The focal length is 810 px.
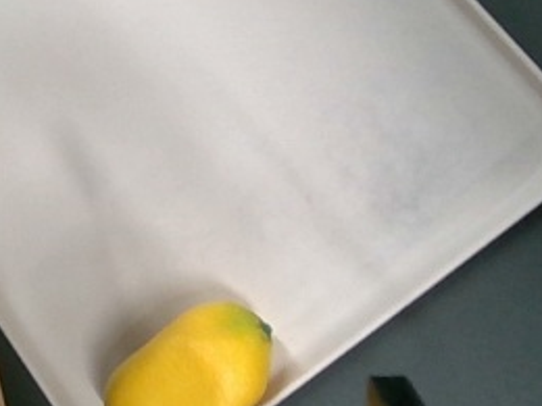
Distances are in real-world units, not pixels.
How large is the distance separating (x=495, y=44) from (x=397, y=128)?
57 mm

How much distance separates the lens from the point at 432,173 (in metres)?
0.375

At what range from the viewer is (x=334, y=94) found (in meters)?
0.380

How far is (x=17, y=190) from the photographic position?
0.400 m

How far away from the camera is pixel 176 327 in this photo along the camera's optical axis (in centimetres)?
35.5

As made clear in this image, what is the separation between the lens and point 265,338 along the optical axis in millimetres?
355

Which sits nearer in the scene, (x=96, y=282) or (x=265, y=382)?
(x=265, y=382)

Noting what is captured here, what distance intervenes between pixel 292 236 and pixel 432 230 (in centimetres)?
6.3

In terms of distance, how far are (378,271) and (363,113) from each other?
0.238ft

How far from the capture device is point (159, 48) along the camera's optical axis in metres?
0.390

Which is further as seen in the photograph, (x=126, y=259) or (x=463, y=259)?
(x=126, y=259)

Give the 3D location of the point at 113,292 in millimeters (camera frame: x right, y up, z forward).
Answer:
(-77, -44, 393)

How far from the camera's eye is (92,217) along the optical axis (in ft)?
1.295

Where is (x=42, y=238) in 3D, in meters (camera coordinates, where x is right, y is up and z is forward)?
(-0.115, -0.018, 0.398)

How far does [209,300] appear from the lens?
38.7cm

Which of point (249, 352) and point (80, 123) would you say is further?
point (80, 123)

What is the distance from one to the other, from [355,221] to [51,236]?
0.149 meters

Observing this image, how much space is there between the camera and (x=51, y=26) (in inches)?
15.64

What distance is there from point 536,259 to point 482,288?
26 millimetres

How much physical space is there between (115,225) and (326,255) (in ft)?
0.337

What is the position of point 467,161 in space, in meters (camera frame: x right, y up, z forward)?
(0.087, 0.019, 0.373)
